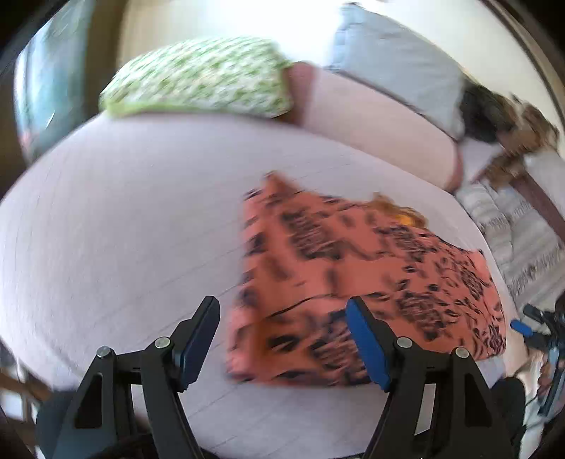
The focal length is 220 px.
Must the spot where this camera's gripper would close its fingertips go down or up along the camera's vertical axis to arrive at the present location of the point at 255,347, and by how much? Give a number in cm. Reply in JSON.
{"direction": "down", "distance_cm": 4.0}

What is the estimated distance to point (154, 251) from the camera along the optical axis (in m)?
0.191

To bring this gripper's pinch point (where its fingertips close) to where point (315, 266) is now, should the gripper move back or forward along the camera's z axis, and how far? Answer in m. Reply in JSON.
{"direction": "forward", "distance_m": 0.076}

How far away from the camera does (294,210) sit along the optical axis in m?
0.255

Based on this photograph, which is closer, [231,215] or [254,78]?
[231,215]

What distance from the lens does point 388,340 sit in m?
0.074

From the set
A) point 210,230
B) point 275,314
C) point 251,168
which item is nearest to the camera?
point 275,314

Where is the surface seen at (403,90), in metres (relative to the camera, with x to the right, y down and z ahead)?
(0.429, -0.539, 0.541)

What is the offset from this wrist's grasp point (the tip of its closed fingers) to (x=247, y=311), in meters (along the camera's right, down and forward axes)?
(-0.026, 0.017, 0.024)

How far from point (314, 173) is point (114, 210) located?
13.01 inches

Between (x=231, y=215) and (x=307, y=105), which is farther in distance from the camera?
(x=307, y=105)

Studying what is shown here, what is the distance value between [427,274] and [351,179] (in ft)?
0.827

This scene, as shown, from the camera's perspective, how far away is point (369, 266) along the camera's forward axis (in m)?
0.234

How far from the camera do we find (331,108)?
57.2 centimetres

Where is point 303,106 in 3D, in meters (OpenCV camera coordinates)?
(0.064, -0.423, 0.578)

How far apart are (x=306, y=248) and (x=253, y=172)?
0.556 ft

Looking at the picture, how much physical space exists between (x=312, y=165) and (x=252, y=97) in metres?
0.254

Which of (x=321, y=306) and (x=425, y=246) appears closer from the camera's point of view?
(x=321, y=306)

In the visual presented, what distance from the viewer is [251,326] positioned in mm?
148

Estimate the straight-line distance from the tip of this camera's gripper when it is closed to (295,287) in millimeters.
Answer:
54

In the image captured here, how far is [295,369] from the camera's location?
0.463 ft

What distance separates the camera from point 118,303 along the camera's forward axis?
0.146m

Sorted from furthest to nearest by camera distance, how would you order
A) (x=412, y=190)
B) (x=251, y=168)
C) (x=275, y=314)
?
(x=412, y=190), (x=251, y=168), (x=275, y=314)

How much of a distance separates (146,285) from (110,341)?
65 mm

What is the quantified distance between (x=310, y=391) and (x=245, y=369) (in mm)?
66

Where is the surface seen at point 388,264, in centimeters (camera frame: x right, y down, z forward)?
(13.3, 2.8, 24.8)

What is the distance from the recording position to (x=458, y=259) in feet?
1.059
